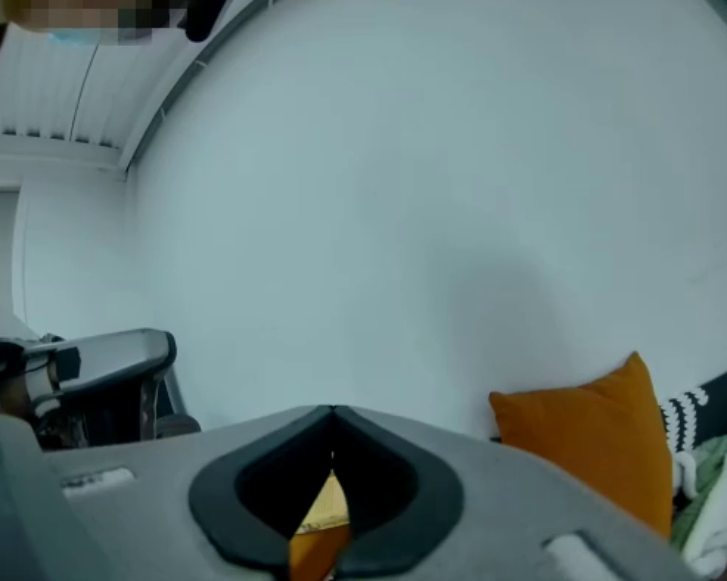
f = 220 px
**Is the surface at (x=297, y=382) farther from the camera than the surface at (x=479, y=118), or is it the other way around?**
the surface at (x=297, y=382)

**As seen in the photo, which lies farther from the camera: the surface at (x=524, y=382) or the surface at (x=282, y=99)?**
the surface at (x=282, y=99)

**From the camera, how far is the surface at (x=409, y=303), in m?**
about 0.532 metres

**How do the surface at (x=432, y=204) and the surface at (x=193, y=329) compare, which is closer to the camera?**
the surface at (x=432, y=204)

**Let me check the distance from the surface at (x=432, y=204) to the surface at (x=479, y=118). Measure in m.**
about 0.244 metres

